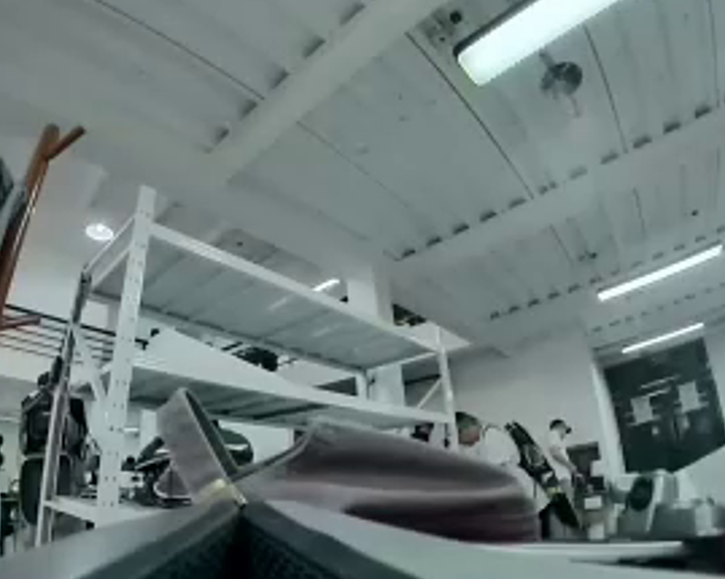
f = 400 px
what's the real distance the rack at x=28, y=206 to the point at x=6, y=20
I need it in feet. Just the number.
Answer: 5.1
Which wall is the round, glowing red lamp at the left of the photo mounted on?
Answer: The round lamp at the left glows white rather than red, and it is overhead rather than on a wall.
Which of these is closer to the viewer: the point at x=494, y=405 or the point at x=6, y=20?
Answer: point at x=6, y=20
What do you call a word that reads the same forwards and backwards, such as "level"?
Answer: A word that reads the same in both directions is called a palindrome.
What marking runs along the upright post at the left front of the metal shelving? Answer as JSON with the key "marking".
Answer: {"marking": "a row of small holes"}
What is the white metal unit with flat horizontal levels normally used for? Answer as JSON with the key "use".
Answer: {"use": "storing items"}
